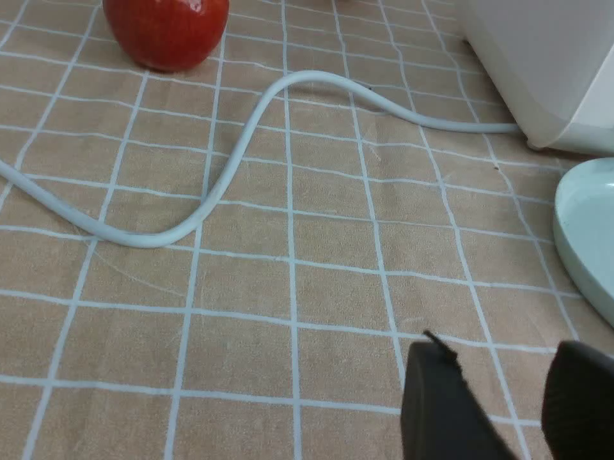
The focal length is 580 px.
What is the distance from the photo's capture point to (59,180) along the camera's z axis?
273 millimetres

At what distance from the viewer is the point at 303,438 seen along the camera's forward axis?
0.210 meters

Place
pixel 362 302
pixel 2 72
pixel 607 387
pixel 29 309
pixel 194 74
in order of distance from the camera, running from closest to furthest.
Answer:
pixel 607 387, pixel 29 309, pixel 362 302, pixel 2 72, pixel 194 74

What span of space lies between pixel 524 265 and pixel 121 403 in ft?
0.747

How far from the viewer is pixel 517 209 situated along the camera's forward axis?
0.366 meters

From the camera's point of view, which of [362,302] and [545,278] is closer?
[362,302]

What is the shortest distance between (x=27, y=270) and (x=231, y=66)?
0.725ft

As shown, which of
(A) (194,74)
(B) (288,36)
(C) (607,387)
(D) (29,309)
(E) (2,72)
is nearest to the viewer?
(C) (607,387)

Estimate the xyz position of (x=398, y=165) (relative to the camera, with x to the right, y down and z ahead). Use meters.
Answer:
(0.057, -0.040, 0.366)

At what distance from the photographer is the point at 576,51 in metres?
0.372

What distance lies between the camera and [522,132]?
1.414 feet

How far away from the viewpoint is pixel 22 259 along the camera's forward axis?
9.15 inches

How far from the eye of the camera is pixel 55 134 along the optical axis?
0.972ft

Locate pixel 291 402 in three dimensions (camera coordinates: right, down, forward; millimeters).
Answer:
(-6, 66, 220)

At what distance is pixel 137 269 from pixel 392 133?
211mm

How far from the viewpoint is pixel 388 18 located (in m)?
0.529

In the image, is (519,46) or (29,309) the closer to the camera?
(29,309)

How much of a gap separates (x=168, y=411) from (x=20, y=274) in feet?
0.275

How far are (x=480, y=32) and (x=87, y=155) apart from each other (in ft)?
1.127

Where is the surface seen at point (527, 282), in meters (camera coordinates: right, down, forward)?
(0.118, 0.028, 0.317)

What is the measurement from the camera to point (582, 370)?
0.105 meters

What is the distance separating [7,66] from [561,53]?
342 mm

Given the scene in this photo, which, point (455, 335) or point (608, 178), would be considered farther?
point (608, 178)
